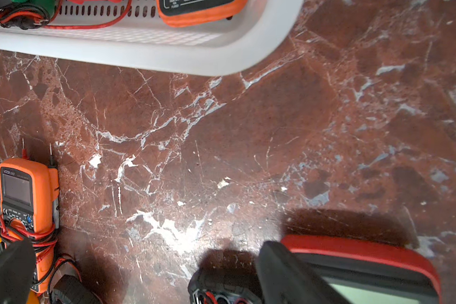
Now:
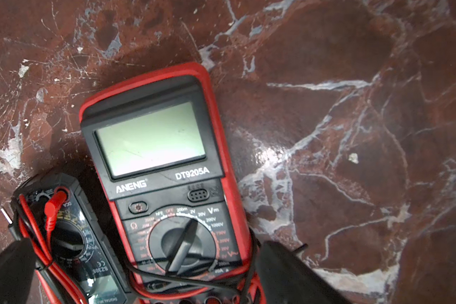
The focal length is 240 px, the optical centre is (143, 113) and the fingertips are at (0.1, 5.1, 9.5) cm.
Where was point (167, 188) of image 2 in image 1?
out of view
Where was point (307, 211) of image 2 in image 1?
out of view
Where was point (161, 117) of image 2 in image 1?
[382, 302]
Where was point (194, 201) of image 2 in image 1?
out of view
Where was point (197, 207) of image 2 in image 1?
out of view
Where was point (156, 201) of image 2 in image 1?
out of view
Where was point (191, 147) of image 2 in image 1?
out of view
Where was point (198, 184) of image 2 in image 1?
out of view
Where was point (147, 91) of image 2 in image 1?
[370, 268]
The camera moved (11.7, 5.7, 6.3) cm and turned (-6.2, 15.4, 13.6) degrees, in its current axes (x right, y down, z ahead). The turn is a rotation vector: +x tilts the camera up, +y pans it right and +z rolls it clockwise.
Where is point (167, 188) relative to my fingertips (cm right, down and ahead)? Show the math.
Same point in image 1: out of view, so can't triangulate
Depth: about 15.5 cm
Right of the camera: about 1.6 cm
Down from the camera: about 4.5 cm
From the fingertips = (right, down, depth) - fingertips = (1.6, 4.5, 15.5) - (0.1, 5.1, 9.5) = (1.5, -0.6, 6.0) cm
If I closed now, would that point be between the fingertips? no
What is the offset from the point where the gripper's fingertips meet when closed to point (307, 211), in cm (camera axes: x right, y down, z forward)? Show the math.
Same point in image 1: out of view, so can't triangulate
Depth: about 17.4 cm
Right of the camera: about 12.0 cm
Down from the camera: about 6.6 cm
From the fingertips = (right, down, depth) - fingertips = (12.0, 6.6, 17.4) - (0.1, 5.1, 9.5) = (11.9, 1.5, 7.9) cm
If I closed now, would that point be between the fingertips? no
